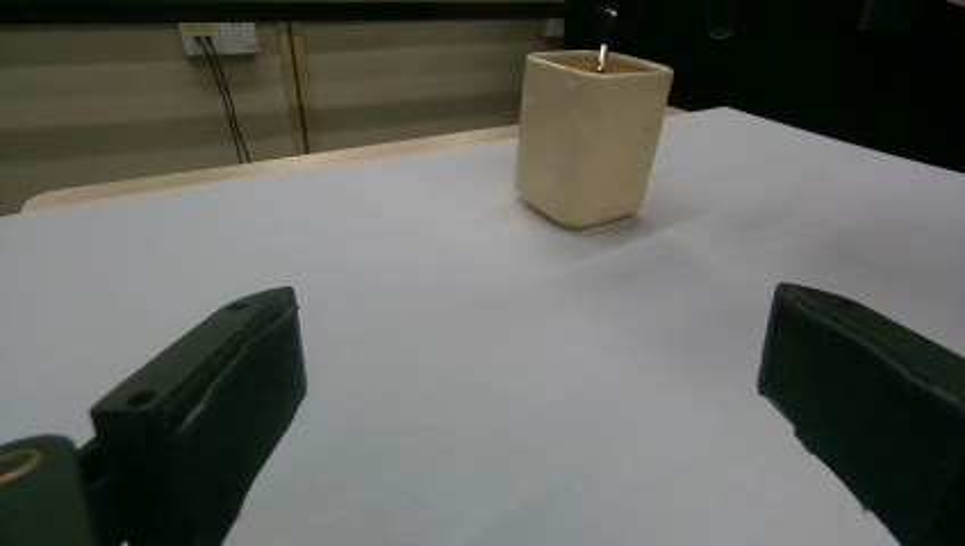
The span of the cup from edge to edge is 0.097 metres.
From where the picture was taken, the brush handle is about 0.367 metres away.
